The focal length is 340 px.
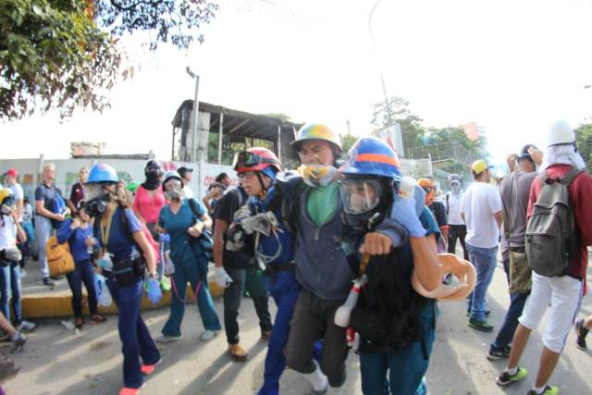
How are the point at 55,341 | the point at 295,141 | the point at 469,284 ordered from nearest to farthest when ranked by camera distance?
the point at 469,284
the point at 295,141
the point at 55,341

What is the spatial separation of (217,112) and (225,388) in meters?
12.3

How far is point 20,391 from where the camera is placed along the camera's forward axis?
287 centimetres

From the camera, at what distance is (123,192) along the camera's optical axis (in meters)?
2.74

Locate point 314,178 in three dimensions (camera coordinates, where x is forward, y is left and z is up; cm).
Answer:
(199, -11, 11)

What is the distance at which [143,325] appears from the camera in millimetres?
3031

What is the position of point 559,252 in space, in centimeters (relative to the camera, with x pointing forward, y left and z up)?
(226, -176, -36)

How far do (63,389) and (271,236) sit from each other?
7.46 ft

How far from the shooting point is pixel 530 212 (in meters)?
2.68

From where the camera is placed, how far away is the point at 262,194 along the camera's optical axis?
106 inches

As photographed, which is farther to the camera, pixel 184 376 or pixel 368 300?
pixel 184 376

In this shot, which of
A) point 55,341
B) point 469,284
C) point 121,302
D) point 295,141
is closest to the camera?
point 469,284

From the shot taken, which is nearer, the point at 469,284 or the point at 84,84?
the point at 469,284

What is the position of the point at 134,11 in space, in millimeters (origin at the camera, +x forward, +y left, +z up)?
(5582, 2668, 3073)

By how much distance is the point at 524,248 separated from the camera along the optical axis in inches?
125

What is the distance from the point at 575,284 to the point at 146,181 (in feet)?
15.3

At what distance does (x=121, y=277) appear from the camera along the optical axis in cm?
262

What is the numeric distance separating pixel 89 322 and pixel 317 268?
12.1 ft

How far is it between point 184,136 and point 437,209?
1157 cm

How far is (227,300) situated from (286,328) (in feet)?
3.78

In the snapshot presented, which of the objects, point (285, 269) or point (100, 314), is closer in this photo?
point (285, 269)

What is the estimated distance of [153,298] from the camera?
9.79 feet

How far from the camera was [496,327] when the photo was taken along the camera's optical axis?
398 centimetres
